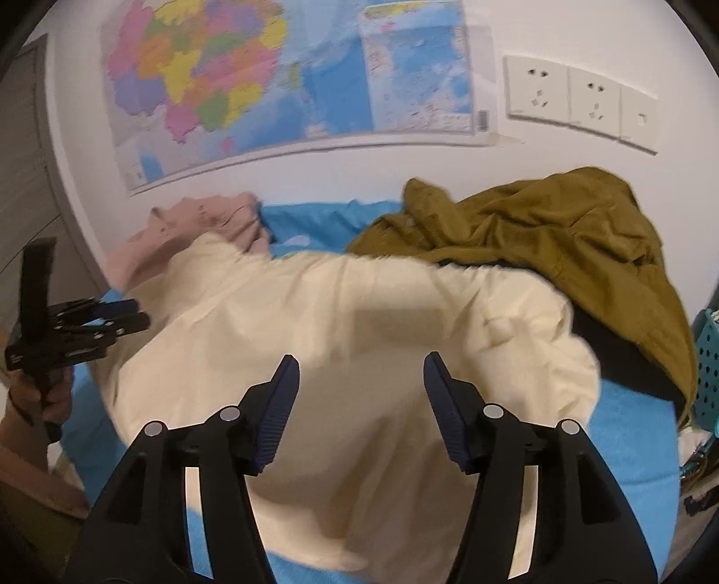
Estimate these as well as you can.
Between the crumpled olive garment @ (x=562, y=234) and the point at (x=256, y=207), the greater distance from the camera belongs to the point at (x=256, y=207).
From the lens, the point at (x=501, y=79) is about 23.0 centimetres away.
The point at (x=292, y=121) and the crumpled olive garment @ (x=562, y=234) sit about 37.5 centimetres from each other.
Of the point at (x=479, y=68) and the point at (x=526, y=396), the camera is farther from the point at (x=479, y=68).
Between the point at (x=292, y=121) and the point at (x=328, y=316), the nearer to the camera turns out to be the point at (x=328, y=316).
